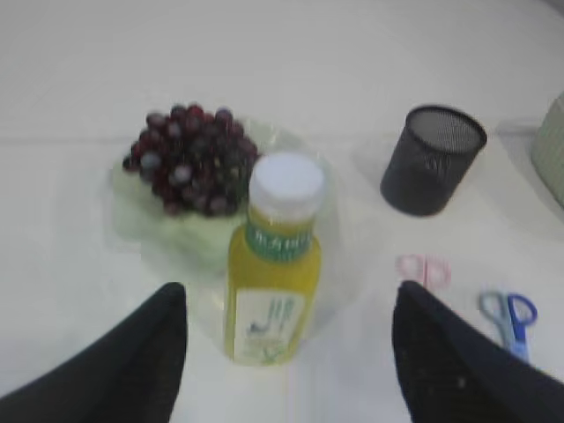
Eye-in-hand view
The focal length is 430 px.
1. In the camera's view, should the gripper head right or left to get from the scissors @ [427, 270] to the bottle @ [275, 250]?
left
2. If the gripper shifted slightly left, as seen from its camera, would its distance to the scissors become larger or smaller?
larger
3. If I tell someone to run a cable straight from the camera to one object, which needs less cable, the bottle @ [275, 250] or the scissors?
the bottle
